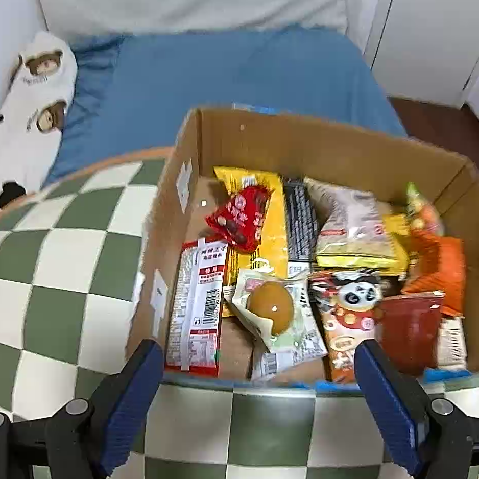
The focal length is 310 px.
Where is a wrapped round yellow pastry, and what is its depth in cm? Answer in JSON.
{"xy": [269, 307], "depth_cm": 24.5}
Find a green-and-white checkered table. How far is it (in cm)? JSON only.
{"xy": [51, 270], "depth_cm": 29.2}
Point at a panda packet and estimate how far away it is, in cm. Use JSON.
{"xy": [350, 316], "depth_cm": 28.7}
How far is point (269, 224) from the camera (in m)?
0.303
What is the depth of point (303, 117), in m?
0.291
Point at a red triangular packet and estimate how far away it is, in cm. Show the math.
Location: (243, 219)
Opposite edges: (225, 242), (261, 185)
Size in pixels = √((261 - 225)² + (242 - 185)²) = 67 px
Actual size ≈ 6.2 cm
Depth = focal length · actual size / size in pixels = 310 · 6.2 / 67 = 28.7 cm
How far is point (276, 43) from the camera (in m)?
1.119
